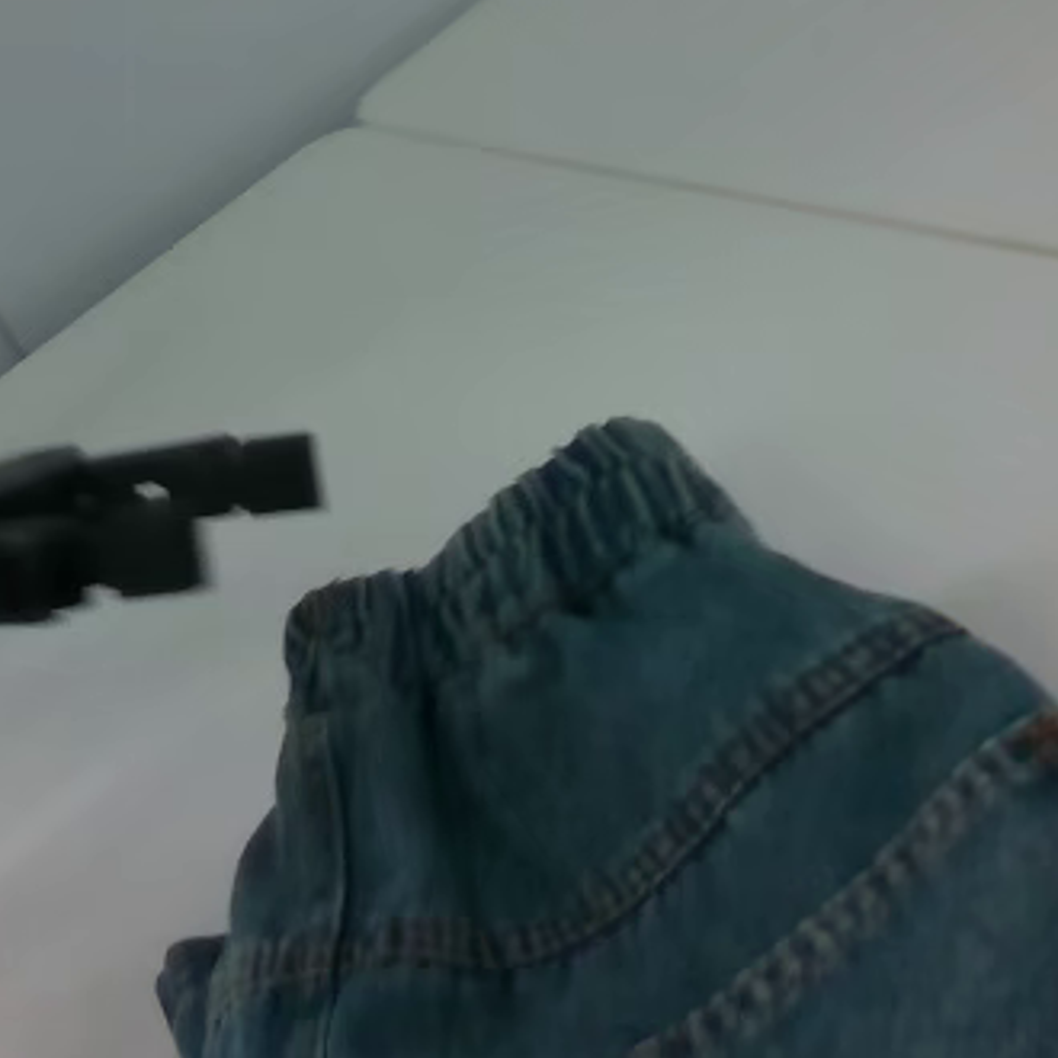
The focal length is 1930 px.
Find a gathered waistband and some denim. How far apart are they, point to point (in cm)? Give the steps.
Gathered waistband: pixel (549, 543), depth ≈ 46.5 cm
Denim: pixel (642, 796), depth ≈ 41.7 cm
Offset across the image ≈ 5.0 cm
Depth offset = 46.5 - 41.7 = 4.8 cm
Distance = √(offset across the image² + depth offset²) = √(5.0² + 4.8²) = 6.9 cm
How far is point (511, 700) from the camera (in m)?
0.449
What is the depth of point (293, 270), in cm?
83.1
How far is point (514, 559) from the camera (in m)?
0.466
